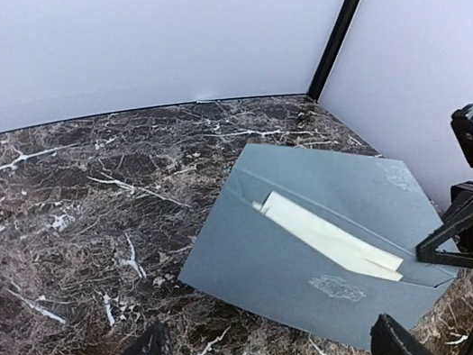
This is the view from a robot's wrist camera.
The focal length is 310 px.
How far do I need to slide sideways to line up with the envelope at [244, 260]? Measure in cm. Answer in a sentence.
Lining my fingers up with the envelope at [244, 260] takes a sideways move of 1.9 cm left.
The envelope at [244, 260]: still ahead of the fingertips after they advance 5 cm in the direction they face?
yes
